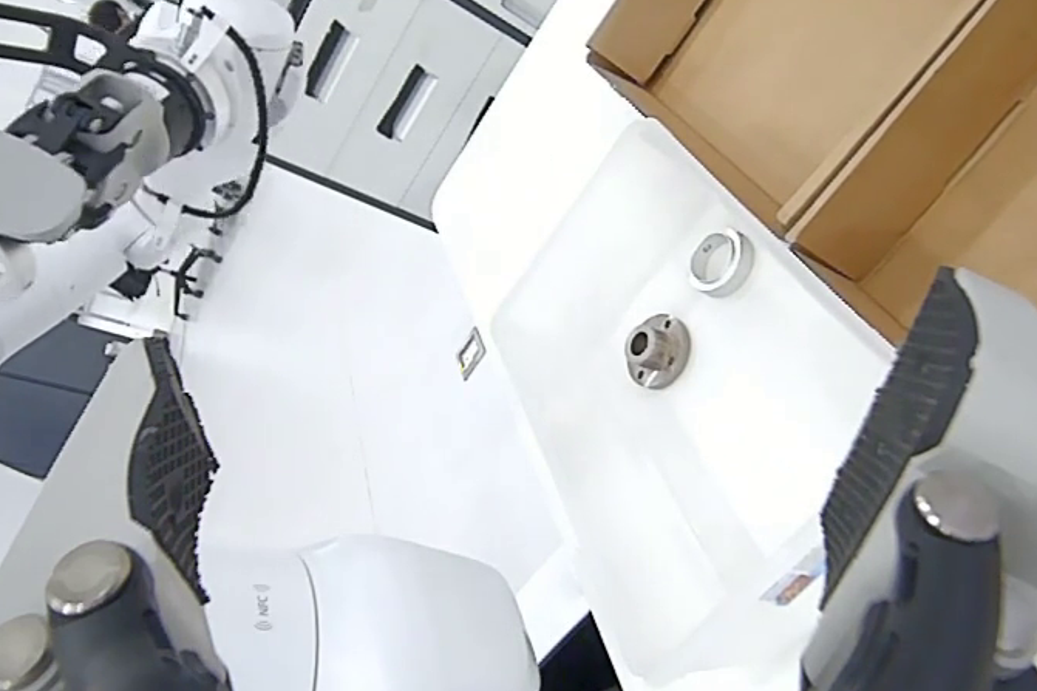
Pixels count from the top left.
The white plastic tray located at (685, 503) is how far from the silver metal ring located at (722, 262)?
about 0.168 m

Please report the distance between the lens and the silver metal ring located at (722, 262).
about 0.523 m

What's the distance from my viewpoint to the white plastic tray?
about 0.493 m

